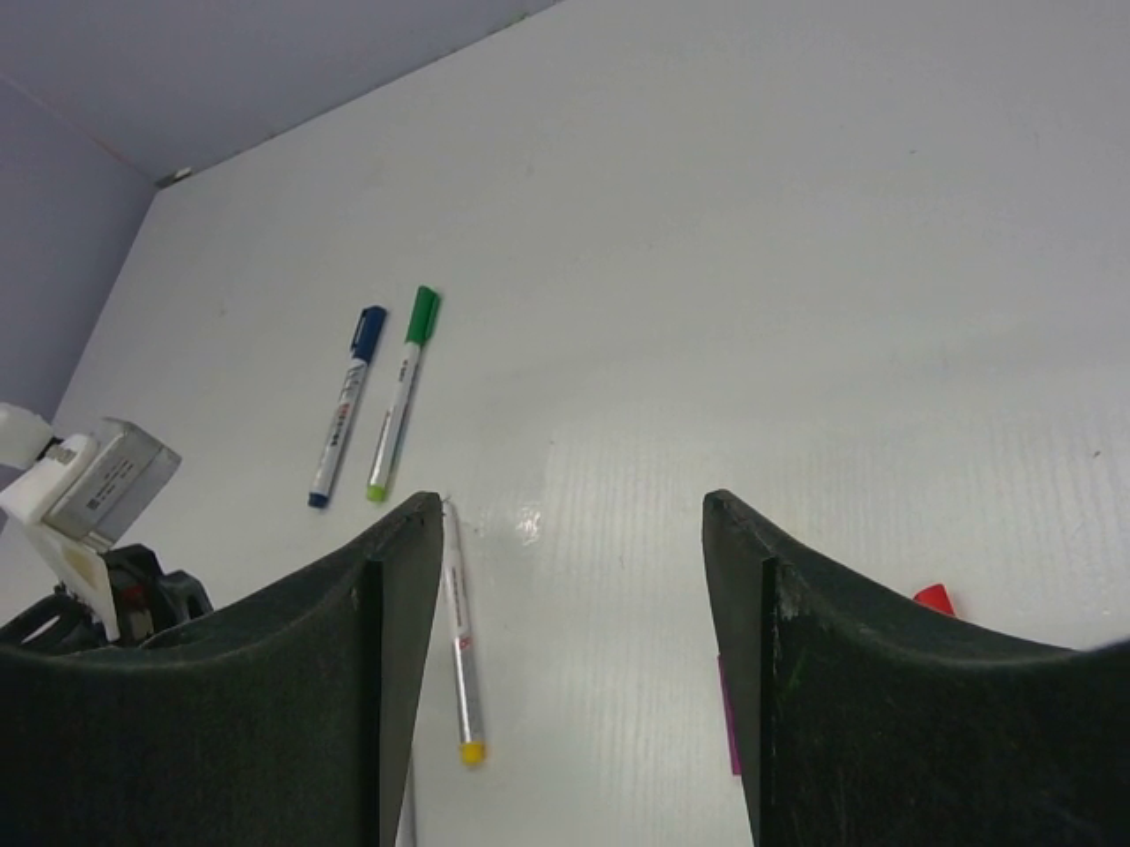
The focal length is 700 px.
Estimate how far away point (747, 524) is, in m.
0.119
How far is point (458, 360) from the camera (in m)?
0.414
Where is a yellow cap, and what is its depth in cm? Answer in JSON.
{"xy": [472, 750], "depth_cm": 29.7}
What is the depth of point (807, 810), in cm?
8.3
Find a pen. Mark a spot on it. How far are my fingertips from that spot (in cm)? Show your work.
Where the fingertips would meet: pixel (571, 506), depth ≈ 15.0 cm
Pen: pixel (362, 344), depth ≈ 45.3 cm
Forward = object depth − fingertip depth = 45.3 − 15.0 = 30.3 cm
Right of the fingertips ≈ -13.9 cm
Down from the fingertips ≈ -7.3 cm
Straight-line distance = √(forward² + right² + down²) = √(30.3² + (-13.9)² + (-7.3)²) = 34.1 cm
